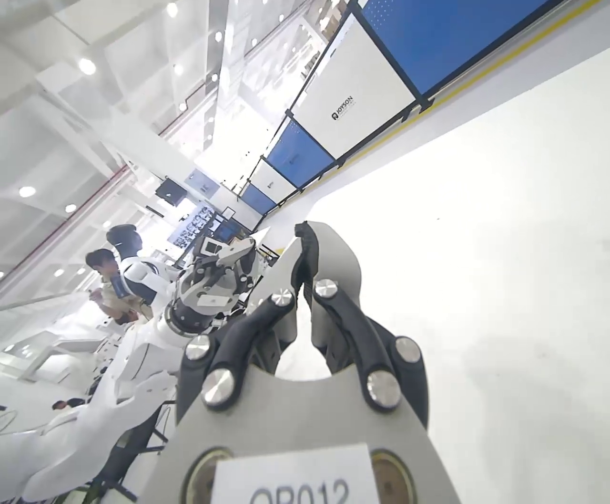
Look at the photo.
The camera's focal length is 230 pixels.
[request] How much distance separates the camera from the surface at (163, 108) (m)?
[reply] About 6.601 m.
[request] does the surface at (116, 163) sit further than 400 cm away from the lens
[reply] Yes.
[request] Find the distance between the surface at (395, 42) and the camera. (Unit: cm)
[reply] About 185.2 cm.
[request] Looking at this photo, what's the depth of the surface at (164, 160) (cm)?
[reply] About 483.9 cm.
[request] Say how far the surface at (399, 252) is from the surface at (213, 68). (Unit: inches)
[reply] About 362.1 in.
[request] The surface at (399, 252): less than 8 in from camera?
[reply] No.
